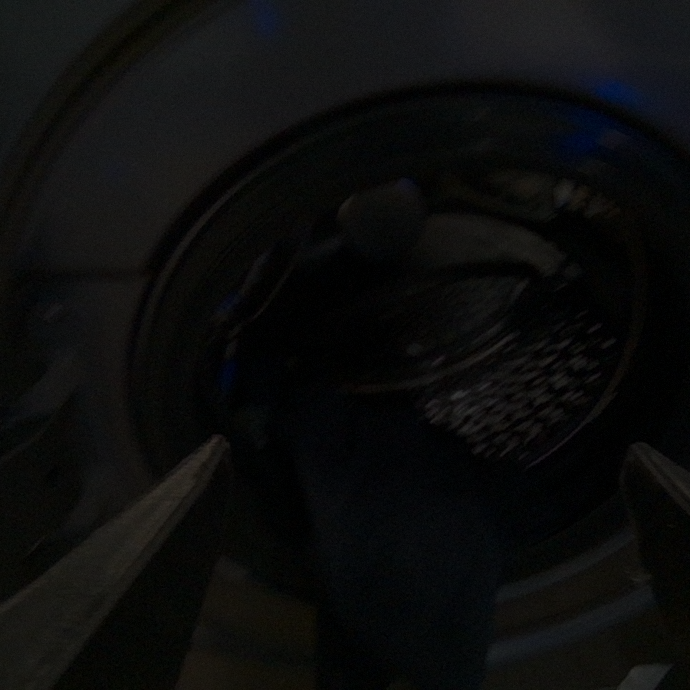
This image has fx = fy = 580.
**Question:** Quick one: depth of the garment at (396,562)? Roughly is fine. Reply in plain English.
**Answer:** The estimated depth of the garment at (396,562) from the camera is 440 mm.

